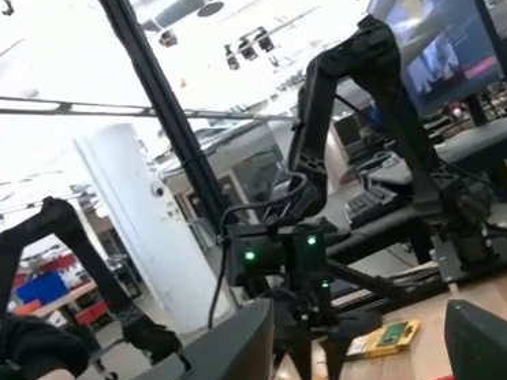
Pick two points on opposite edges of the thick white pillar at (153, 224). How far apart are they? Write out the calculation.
True size ≈ 52.2 cm
Opposite edges: (123, 241), (176, 213)
Size in pixels = √((176 − 123)² + (241 − 213)²) = 60 px
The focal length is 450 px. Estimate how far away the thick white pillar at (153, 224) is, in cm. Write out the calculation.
Depth = focal length × true size / size in pixels = 450 × 52.2 / 60 = 391.5 cm
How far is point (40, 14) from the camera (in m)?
3.21
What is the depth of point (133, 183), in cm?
384.9
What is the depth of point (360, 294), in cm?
86.3
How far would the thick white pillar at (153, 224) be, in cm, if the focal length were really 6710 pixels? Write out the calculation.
Depth = focal length × true size / size in pixels = 6710 × 52.2 / 60 = 5837.7 cm
